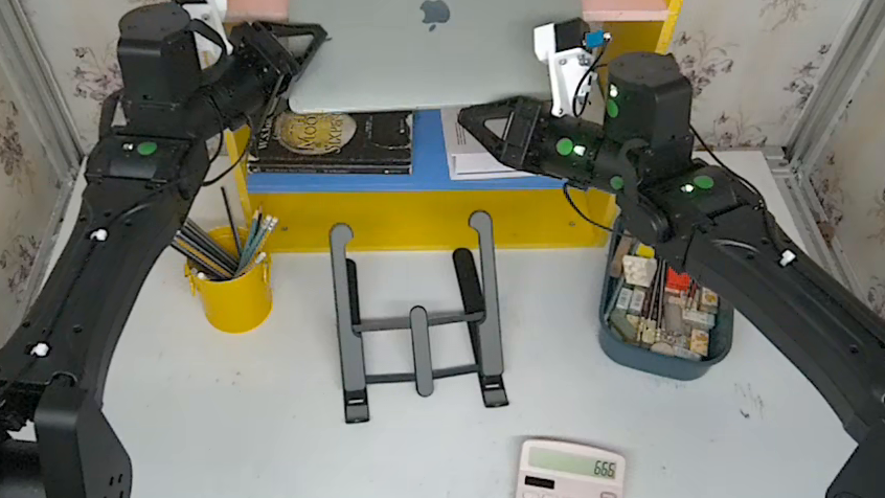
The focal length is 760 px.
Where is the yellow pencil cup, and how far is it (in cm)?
(241, 303), 100.8 cm
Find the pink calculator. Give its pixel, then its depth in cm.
(574, 484), 86.5 cm
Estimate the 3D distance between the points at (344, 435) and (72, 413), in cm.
51.6
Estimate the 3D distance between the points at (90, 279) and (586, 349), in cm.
67.2
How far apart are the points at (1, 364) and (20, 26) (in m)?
0.741
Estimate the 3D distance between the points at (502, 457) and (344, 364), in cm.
22.0
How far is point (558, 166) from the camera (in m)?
0.696
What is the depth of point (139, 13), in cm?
62.1
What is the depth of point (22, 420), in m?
0.498
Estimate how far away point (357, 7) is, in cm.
78.7
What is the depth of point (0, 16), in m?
1.022
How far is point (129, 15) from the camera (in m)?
0.619
